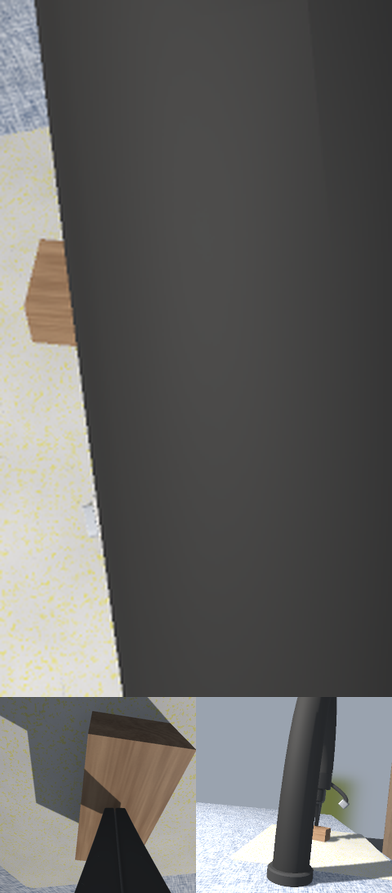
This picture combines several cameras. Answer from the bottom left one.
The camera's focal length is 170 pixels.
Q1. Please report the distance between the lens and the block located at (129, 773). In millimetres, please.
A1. 94 mm, roughly.

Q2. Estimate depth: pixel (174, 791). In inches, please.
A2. Approximately 6.1 in.

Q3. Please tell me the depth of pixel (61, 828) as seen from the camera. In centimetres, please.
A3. Roughly 19.2 cm.

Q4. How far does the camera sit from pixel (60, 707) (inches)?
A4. 4.4 in or so.

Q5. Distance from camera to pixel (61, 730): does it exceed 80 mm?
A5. yes

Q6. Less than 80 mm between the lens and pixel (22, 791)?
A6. no

